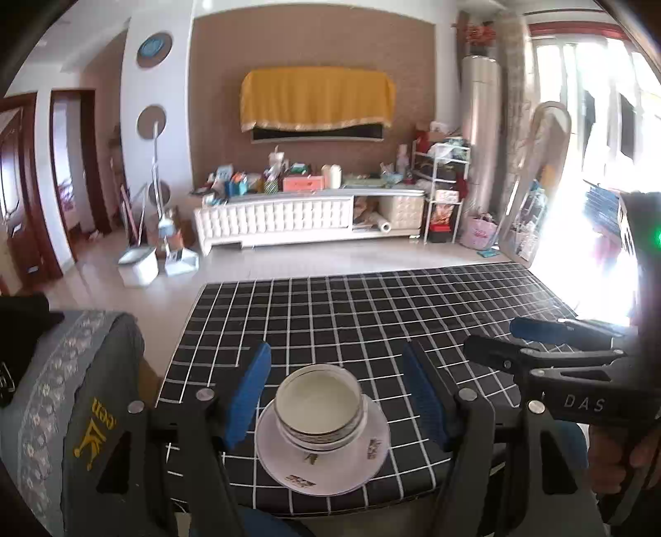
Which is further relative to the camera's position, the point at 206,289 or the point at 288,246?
the point at 288,246

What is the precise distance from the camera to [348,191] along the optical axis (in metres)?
1.660

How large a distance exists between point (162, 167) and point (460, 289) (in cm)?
214.8

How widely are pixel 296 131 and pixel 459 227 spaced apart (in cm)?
149.3

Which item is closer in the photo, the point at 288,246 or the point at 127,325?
the point at 127,325

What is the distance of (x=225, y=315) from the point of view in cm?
55.6

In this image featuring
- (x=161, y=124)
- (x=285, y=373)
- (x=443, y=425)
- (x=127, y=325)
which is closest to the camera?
(x=443, y=425)

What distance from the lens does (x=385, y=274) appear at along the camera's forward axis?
0.724 m

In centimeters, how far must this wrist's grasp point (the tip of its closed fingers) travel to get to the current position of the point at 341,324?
42.4

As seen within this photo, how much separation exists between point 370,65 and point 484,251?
175.2cm

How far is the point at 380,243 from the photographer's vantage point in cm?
189.4

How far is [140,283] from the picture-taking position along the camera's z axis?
130.7 centimetres

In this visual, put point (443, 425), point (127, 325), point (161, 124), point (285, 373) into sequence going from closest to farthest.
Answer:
point (443, 425), point (285, 373), point (127, 325), point (161, 124)

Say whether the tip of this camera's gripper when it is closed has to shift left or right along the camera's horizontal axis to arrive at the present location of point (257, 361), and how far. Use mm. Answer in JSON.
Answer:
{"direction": "left", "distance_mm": 32}

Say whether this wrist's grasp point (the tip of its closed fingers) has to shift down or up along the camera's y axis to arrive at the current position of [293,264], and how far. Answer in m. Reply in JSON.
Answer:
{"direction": "up", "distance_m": 0.109}

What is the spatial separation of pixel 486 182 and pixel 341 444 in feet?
7.011

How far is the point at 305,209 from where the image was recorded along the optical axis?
5.504 ft

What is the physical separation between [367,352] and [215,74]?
207.8 cm

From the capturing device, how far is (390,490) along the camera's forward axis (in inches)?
9.72

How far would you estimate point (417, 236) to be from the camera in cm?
196.0

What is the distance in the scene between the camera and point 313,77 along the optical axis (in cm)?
141.0

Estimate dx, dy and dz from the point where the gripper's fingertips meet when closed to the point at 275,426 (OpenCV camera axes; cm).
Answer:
(-8.2, 17.9, 17.9)

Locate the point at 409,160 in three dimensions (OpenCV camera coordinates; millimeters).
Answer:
(623, -947, 1879)

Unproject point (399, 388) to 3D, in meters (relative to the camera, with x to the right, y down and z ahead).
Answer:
(0.115, 0.197, 0.402)

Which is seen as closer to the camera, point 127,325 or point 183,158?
point 127,325

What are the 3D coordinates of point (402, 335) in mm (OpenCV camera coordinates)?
(145, 126, 517)

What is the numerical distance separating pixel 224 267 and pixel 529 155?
2.544 metres
